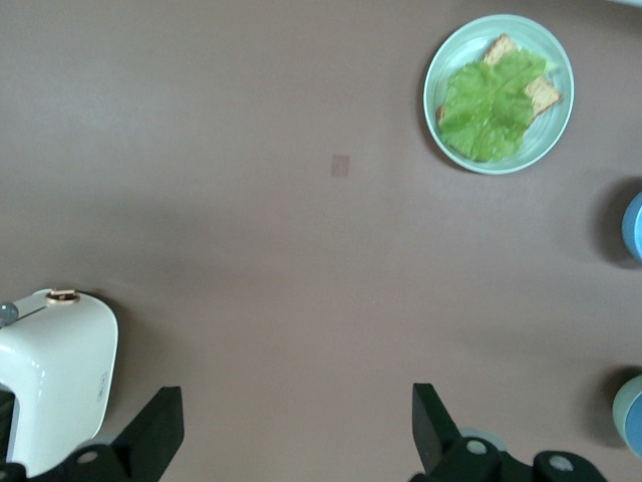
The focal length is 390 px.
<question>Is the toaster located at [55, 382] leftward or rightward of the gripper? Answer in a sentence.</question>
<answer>To grasp the toaster located at [55, 382], the jaws have to slide left.</answer>
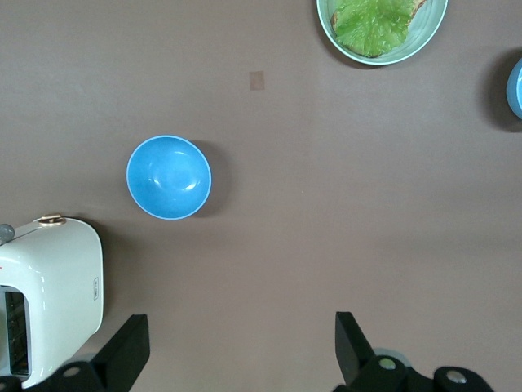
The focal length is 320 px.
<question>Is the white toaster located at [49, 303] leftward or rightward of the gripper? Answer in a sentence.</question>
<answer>To grasp the white toaster located at [49, 303], the jaws have to slide left.</answer>
